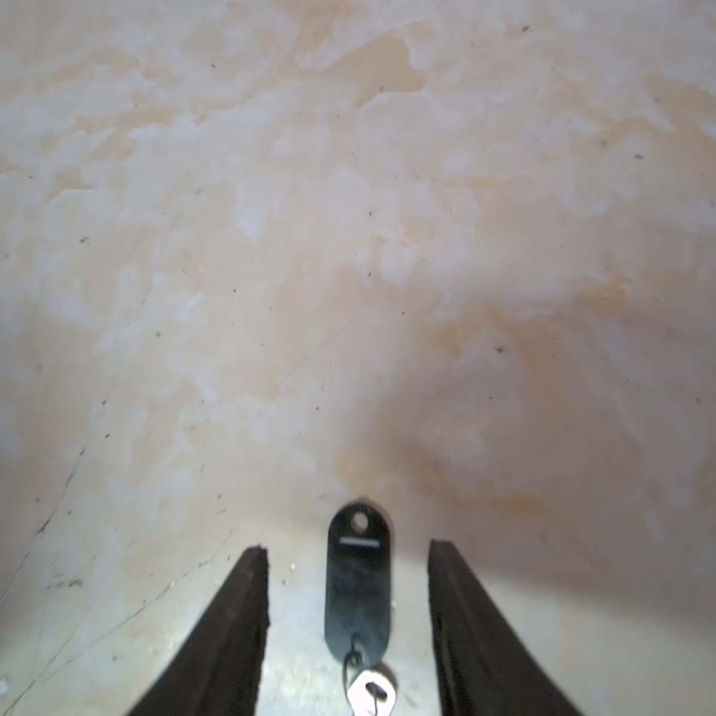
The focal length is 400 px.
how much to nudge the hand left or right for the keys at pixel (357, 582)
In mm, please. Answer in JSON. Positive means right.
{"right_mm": 5}
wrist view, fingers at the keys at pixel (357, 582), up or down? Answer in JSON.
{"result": "down"}
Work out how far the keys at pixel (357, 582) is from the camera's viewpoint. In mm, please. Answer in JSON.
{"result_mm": 137}
